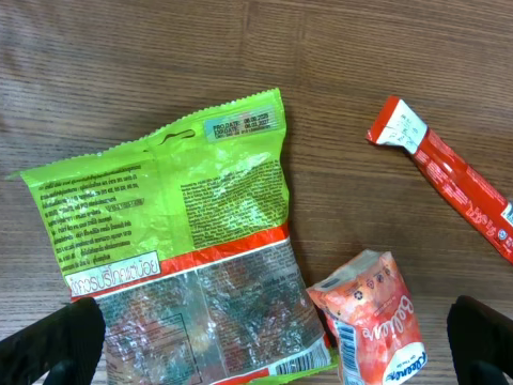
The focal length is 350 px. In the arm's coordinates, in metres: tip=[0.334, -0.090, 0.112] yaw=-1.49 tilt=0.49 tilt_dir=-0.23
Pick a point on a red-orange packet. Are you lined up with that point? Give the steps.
Red-orange packet: pixel (501, 222)
Where the gripper would land: (247, 256)
Gap right in the image ~ 0.180 m
Gap up in the image ~ 0.016 m
Image right, in the arm's axes = (cos(yaw), sin(yaw)) = (cos(-1.49), sin(-1.49)) = (0.081, -0.997)
Image up, in the arm's axes = (-sin(yaw), cos(yaw)) = (0.997, 0.081)
Move = gap right * image right + gap up * image up = 0.180 * (0.081, -0.997) + 0.016 * (0.997, 0.081) = (0.031, -0.178) m
Goal = tip + move = (0.334, -0.090) + (0.031, -0.178) = (0.365, -0.268) m
Distance to move = sqrt(0.031**2 + (-0.178)**2) = 0.181 m
Lined up (within 0.02 m)? 0.181 >= 0.02, so no
